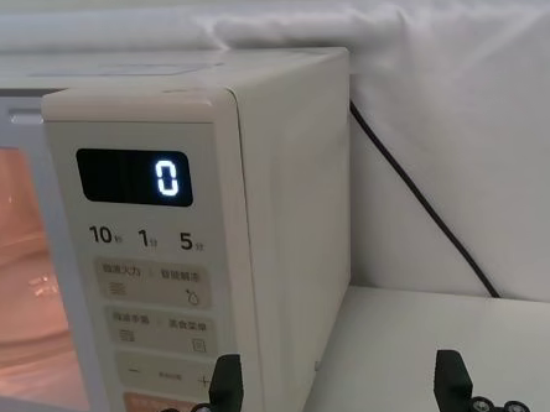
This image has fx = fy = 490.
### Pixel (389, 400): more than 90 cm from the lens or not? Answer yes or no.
no

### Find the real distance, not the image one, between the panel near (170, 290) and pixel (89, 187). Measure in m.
0.057 m

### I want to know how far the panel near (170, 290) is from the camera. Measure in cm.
22.6 cm

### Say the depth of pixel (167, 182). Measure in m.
0.206 m

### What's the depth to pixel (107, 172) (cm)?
21.3 cm

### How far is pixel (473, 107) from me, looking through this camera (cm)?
42.9 cm

